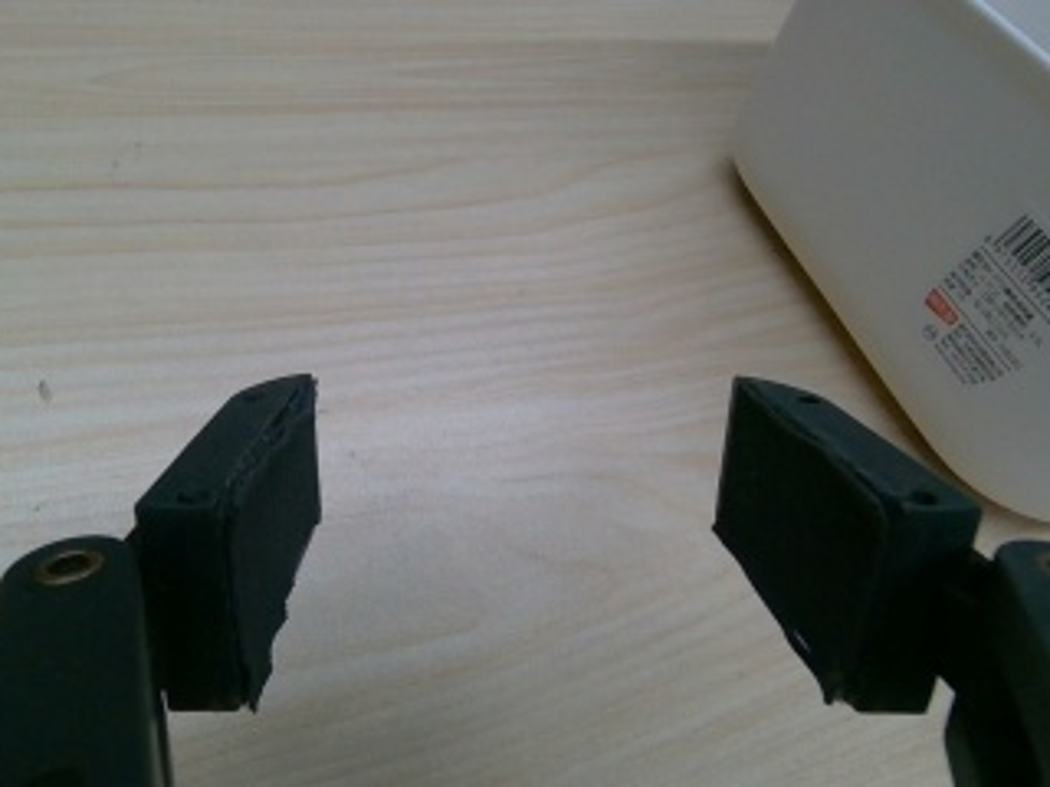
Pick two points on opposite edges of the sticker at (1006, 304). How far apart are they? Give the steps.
Physical span ≈ 2.6 cm
Edges: (969, 257), (1042, 350)
Span in pixels = sqrt((1042 - 969)^2 + (350 - 257)^2) = 118 px
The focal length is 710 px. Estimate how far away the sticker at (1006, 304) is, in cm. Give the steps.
Distance = focal length * physical span / span in pixels = 710 * 2.6 / 118 = 15.6 cm
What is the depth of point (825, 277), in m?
0.210
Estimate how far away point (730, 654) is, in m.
0.154
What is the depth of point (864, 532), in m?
0.071
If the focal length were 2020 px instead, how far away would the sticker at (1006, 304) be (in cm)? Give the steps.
Distance = focal length * physical span / span in pixels = 2020 * 2.6 / 118 = 44.5 cm
